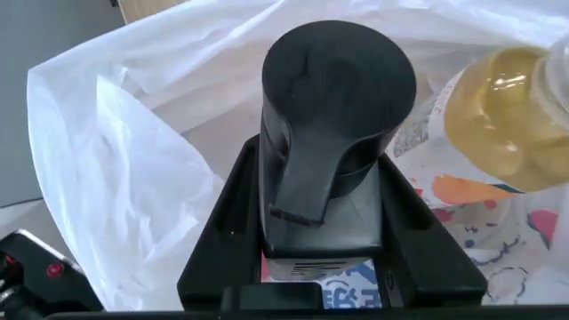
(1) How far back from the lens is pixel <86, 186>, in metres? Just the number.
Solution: 0.14
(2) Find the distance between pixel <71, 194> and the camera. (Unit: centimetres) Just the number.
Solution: 14
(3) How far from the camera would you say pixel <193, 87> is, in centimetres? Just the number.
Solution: 18
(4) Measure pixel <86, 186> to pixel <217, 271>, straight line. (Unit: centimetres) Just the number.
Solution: 11
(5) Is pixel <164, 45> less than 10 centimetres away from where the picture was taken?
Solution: No
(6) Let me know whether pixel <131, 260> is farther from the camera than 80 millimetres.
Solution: Yes
